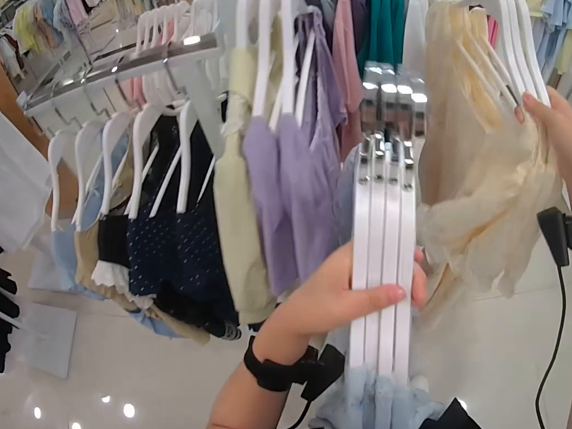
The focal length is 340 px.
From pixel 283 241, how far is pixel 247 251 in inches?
1.69

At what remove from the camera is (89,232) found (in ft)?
1.853

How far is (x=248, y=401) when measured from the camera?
0.323m

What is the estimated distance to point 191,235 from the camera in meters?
0.515

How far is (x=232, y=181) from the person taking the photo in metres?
0.354

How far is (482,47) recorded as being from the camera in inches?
18.27

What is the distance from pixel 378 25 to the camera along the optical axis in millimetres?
634

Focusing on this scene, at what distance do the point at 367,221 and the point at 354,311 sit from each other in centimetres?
7.1

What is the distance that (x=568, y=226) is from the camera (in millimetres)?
282

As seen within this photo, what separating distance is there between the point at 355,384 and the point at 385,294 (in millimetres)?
82

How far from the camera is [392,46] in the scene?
652 mm

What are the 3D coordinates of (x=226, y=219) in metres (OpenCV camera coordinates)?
(-0.066, 0.006, 0.377)

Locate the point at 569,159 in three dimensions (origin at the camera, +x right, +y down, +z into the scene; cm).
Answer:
(28.9, -6.1, 26.1)

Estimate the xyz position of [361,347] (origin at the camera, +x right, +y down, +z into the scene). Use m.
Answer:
(0.058, 0.110, 0.262)

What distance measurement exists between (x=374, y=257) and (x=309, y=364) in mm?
149

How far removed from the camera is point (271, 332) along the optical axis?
0.300m
